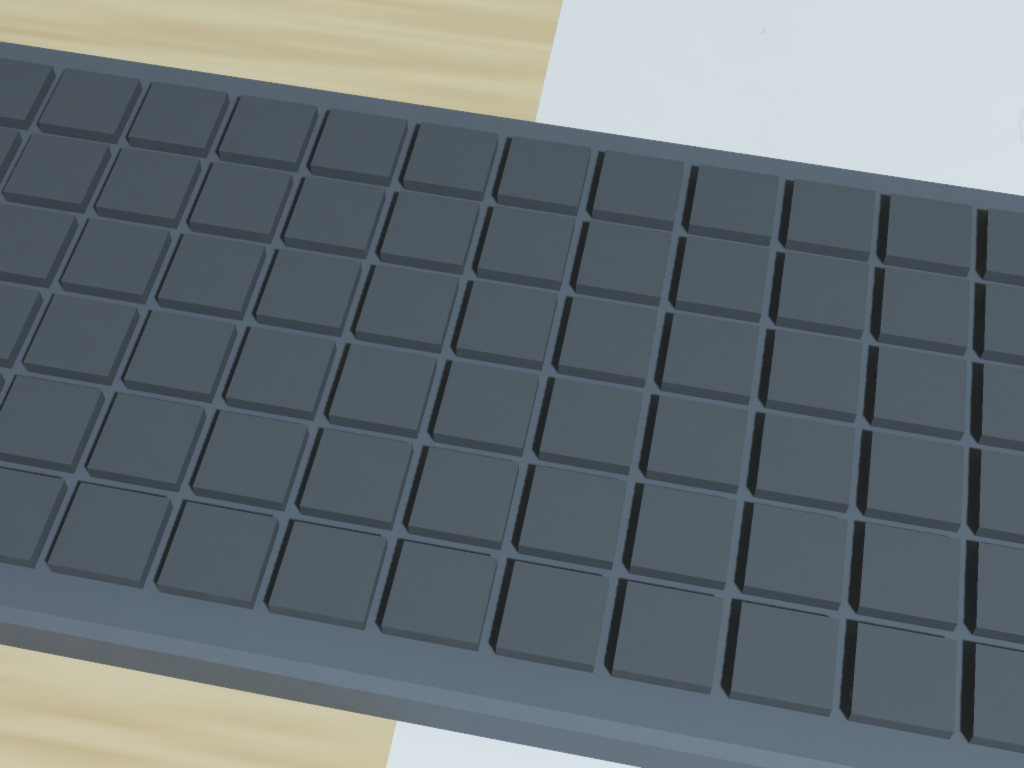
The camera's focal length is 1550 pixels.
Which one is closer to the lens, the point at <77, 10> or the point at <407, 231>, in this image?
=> the point at <407, 231>
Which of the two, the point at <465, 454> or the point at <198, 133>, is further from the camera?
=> the point at <198, 133>
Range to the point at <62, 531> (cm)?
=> 26.0 centimetres
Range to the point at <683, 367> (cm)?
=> 28.1 centimetres
